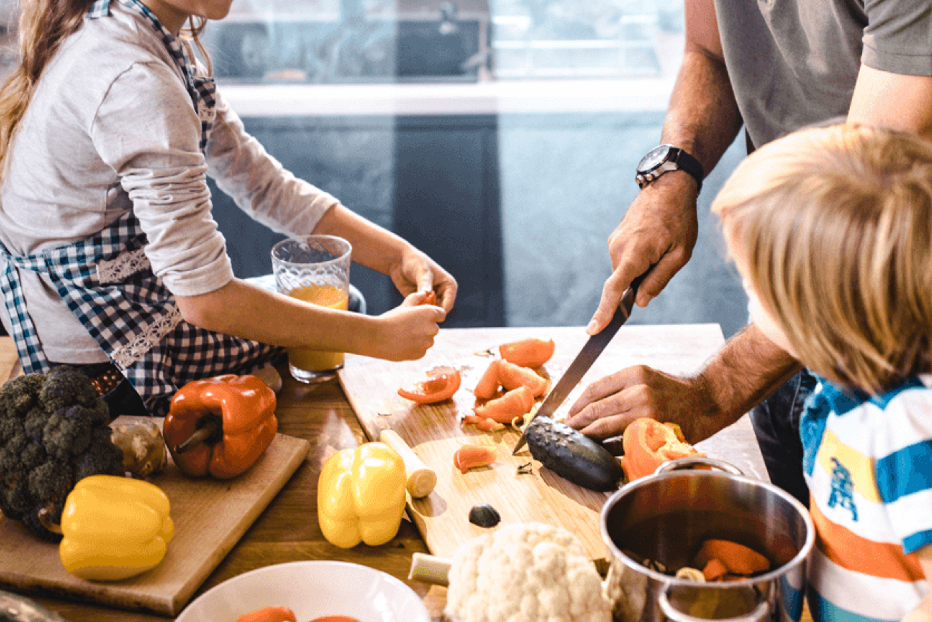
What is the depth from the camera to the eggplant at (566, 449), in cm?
116.2
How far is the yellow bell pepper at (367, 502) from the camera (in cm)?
107.6
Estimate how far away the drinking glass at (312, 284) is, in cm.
145.4
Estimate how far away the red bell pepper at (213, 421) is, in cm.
117.2
